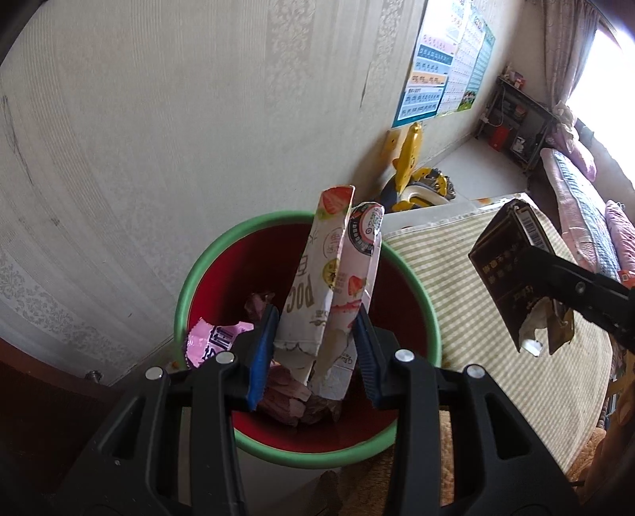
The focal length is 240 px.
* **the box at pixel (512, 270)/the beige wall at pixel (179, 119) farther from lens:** The beige wall.
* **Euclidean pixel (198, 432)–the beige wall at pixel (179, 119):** 31.4 cm.
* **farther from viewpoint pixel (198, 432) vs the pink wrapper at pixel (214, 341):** The pink wrapper at pixel (214, 341).
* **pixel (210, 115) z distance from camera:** 26.4 cm.
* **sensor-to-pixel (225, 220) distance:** 41.9 cm.
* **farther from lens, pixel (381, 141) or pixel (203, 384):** Pixel (381, 141).
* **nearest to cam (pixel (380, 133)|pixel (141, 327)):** Pixel (141, 327).
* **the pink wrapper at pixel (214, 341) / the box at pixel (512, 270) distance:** 22.6 cm.
